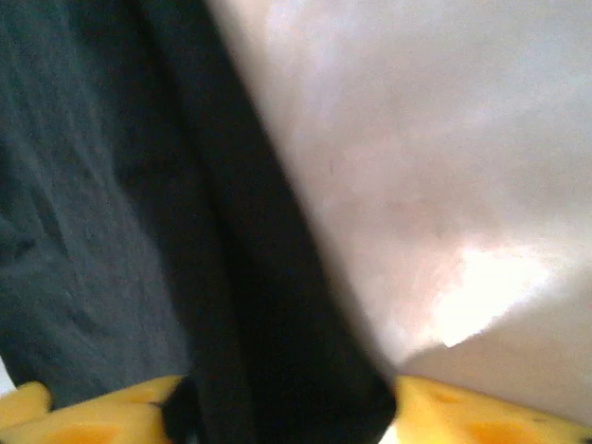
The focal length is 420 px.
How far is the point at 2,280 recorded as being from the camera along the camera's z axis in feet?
0.772

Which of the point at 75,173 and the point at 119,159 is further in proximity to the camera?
the point at 75,173

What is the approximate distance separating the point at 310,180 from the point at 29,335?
23.8 cm

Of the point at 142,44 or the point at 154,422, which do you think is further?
the point at 142,44

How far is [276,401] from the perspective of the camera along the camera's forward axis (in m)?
0.106

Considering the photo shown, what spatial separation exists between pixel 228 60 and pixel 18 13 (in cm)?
8.9

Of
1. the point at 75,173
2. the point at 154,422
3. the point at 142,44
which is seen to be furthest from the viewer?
the point at 75,173

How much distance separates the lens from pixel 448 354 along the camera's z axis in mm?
79

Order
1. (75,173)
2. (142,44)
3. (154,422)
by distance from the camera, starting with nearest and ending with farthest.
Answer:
(154,422) → (142,44) → (75,173)

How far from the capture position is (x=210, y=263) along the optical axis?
0.325ft

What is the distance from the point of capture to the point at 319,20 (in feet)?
0.231

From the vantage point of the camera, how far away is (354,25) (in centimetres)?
6.7

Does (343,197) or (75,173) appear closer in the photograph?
(343,197)

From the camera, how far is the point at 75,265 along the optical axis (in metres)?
0.174

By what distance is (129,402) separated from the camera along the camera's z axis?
75mm

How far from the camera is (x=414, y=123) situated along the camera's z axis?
6.6 cm

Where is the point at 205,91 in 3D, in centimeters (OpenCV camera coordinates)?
(-1.9, -2.8, 9.0)

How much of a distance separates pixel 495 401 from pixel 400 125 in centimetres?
5.3

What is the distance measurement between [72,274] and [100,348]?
0.037m

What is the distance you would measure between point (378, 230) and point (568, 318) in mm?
33

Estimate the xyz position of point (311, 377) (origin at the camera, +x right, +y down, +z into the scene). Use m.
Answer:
(0.004, 0.038, 0.101)

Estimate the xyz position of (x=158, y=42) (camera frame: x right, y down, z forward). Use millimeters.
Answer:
(-31, -40, 93)

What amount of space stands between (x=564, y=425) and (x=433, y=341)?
2.4cm
